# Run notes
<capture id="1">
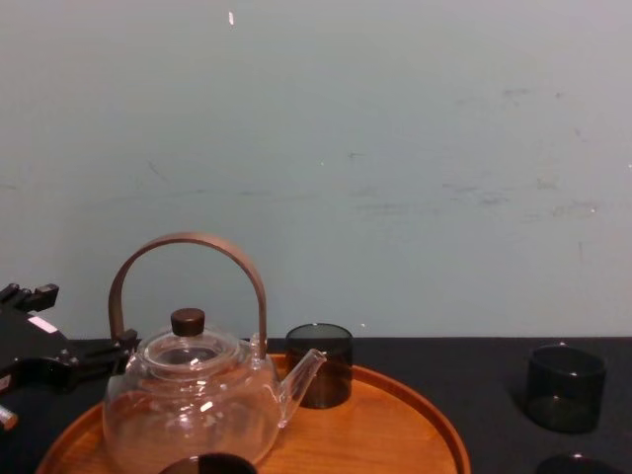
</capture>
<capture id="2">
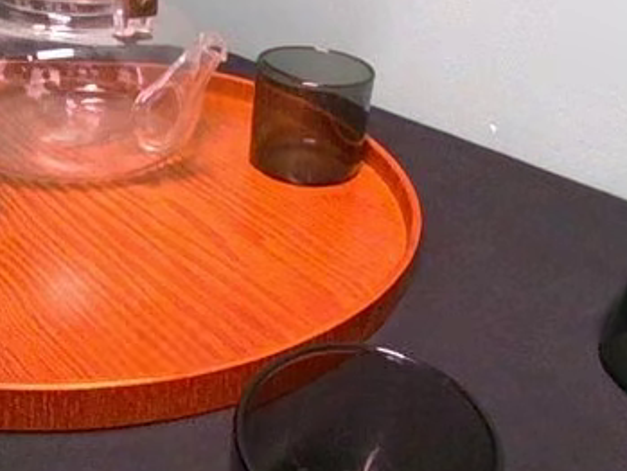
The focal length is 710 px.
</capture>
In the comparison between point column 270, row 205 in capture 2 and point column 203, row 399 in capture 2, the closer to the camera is point column 203, row 399 in capture 2.
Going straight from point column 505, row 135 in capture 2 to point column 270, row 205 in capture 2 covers 21.7 cm.
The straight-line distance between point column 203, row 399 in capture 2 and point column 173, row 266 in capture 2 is 9.1 cm.
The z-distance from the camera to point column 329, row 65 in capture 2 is 42.7 cm.
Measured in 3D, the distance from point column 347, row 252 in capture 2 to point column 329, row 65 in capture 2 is 13.4 cm.
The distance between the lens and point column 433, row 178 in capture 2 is 45.2 cm.
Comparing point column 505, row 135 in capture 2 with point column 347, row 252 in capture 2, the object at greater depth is point column 505, row 135 in capture 2.
